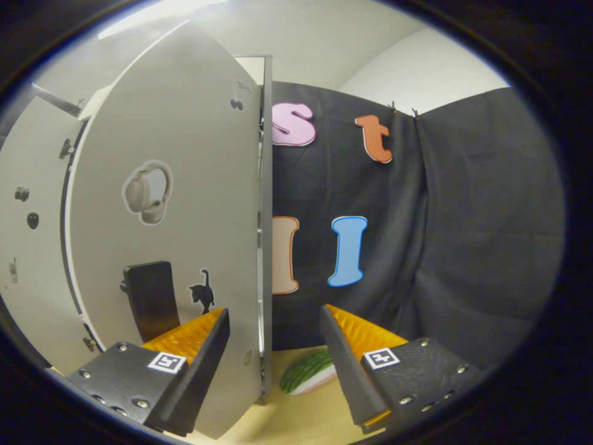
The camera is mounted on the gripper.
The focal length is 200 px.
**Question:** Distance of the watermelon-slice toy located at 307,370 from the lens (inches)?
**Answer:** 17.8

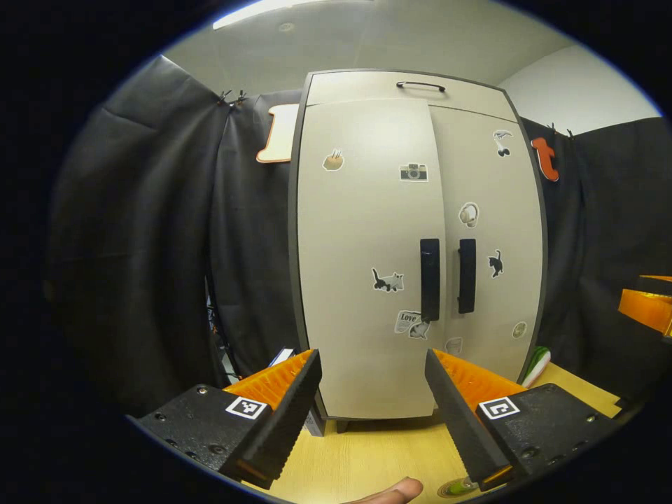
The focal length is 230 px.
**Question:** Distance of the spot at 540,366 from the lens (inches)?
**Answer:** 16.3

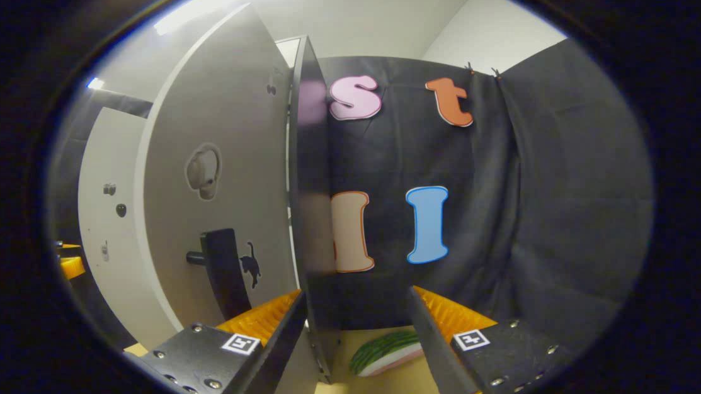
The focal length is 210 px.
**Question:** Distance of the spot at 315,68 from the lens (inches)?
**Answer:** 18.3

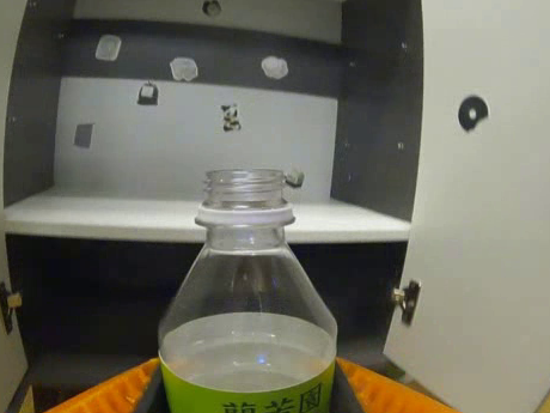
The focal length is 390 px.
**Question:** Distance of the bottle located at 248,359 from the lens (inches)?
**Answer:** 4.0

